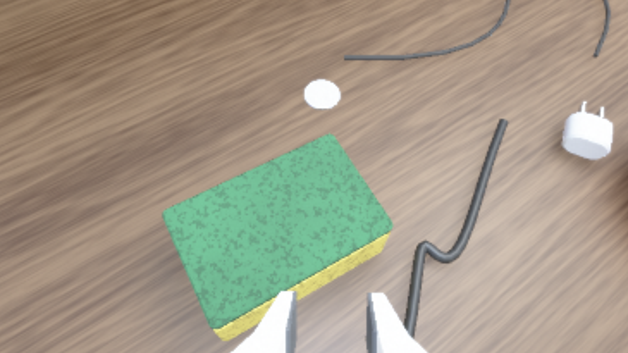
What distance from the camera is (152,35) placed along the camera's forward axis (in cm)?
35.5

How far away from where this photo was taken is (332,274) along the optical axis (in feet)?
0.856

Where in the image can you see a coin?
[322,95]

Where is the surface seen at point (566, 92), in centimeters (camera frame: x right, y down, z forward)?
(19.1, -6.4, 34.1)

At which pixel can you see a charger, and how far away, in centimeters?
(587, 135), 29.8 centimeters

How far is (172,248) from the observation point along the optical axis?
0.281 m

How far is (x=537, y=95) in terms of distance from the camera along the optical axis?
339 mm

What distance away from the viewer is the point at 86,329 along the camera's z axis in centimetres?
26.1

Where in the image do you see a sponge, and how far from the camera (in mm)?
[276, 233], 243 mm

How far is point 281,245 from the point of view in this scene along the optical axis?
24.0 centimetres

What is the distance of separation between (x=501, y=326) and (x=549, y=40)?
23.4 centimetres

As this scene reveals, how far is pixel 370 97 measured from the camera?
334 mm

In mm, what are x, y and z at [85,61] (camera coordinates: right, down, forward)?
(-164, -84, 342)

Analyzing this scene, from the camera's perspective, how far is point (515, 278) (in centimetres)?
27.7
